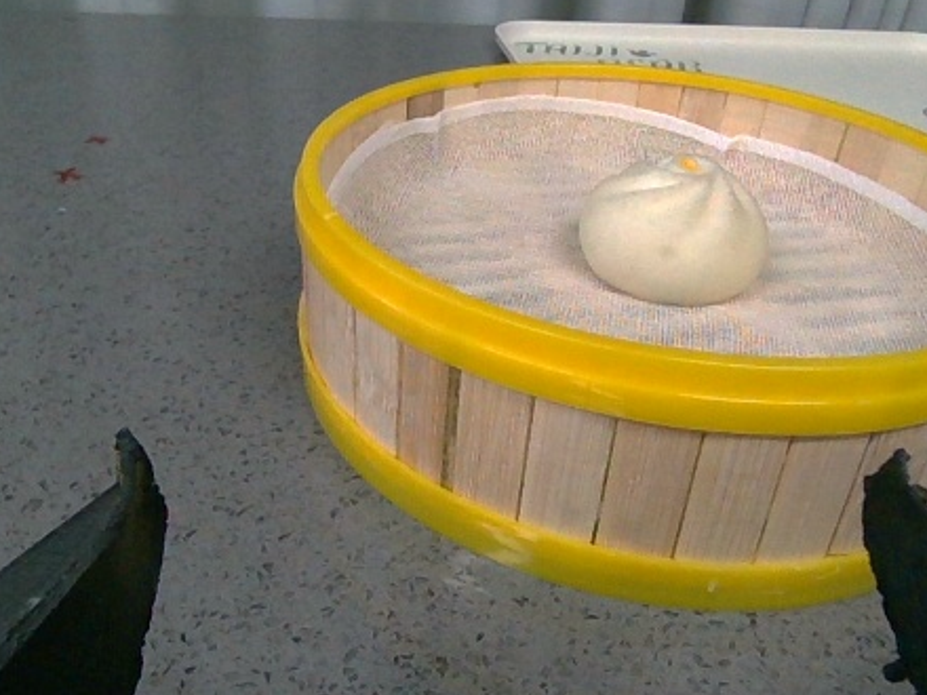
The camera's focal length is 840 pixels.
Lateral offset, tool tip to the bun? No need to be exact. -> 6cm right
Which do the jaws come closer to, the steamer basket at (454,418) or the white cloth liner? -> the steamer basket
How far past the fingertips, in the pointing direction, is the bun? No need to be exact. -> 15cm
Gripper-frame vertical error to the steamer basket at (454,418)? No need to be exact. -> 5cm down
